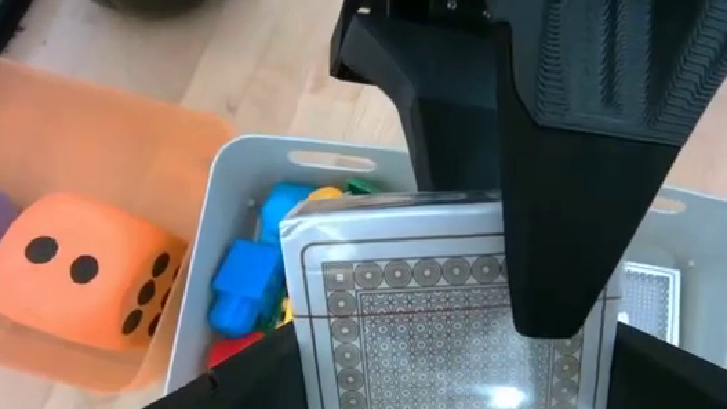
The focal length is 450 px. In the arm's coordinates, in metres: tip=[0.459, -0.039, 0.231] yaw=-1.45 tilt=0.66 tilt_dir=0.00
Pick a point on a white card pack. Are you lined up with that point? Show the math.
White card pack: at (435, 361)
Where the gripper would land if lowered vertically: (451, 331)
Offset right in the picture ≈ -0.007 m
Offset up in the picture ≈ -0.008 m
Picture right, in the arm's axes = (cos(yaw), sin(yaw)) = (cos(-1.45), sin(-1.45)) = (0.121, -0.993)
Picture up, in the arm's axes = (-sin(yaw), cos(yaw)) = (0.993, 0.121)
Move = offset right × picture right + offset up × picture up = -0.007 × (0.121, -0.993) + (-0.008) × (0.993, 0.121) = (-0.009, 0.006) m
New position = tip + move = (0.459, -0.039) + (-0.009, 0.006) = (0.450, -0.033) m
Length of the move = √((-0.009)² + 0.006²) = 0.011 m
Lined up (within 0.02 m)? 0.011 < 0.02, so yes
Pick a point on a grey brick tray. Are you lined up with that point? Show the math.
Grey brick tray: at (228, 194)
Where the gripper would land if lowered vertically: (451, 331)
Offset right in the picture ≈ -0.115 m
Offset up in the picture ≈ 0.110 m
Picture right, in the arm's axes = (cos(yaw), sin(yaw)) = (cos(-1.45), sin(-1.45)) = (0.121, -0.993)
Picture up, in the arm's axes = (-sin(yaw), cos(yaw)) = (0.993, 0.121)
Move = offset right × picture right + offset up × picture up = -0.115 × (0.121, -0.993) + 0.110 × (0.993, 0.121) = (0.095, 0.128) m
New position = tip + move = (0.459, -0.039) + (0.095, 0.128) = (0.554, 0.089) m
Length of the move = √(0.095² + 0.128²) = 0.159 m
Lined up (within 0.02 m)? 0.159 ≥ 0.02, so no
